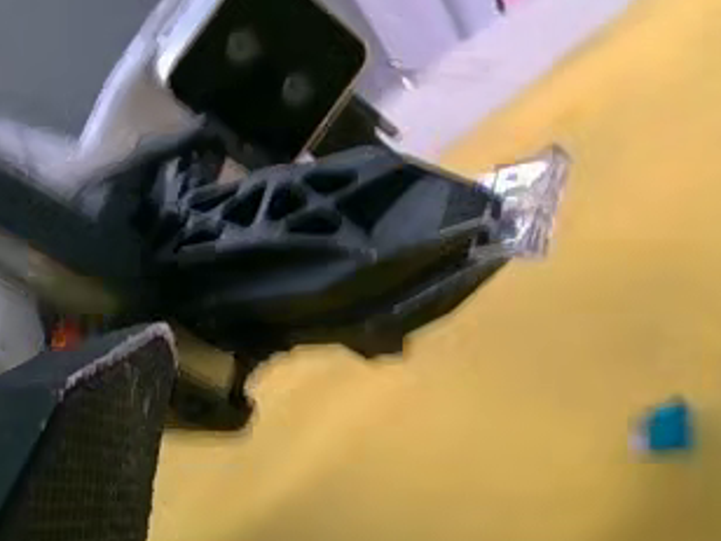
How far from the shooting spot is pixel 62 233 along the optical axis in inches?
6.68

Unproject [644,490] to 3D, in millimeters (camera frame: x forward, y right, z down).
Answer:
(257, 81, 63)

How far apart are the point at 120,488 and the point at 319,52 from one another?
14.4 cm

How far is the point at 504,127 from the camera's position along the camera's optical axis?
54.1cm

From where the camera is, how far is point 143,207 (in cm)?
19.0

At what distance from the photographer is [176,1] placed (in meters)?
0.220

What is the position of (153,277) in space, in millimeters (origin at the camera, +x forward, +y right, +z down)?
(181, -40, 1)

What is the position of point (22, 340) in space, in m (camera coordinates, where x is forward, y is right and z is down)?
(0.208, -0.076, 0.016)

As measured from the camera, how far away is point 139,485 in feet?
0.304

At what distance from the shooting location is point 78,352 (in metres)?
0.090

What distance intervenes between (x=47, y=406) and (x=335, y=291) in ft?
0.293

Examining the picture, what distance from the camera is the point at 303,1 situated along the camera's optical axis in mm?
206

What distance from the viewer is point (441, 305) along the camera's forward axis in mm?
155

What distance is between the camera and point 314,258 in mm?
158

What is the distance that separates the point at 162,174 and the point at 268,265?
0.041 metres

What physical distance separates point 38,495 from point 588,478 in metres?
0.229

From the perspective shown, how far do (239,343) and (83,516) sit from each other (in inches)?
4.46
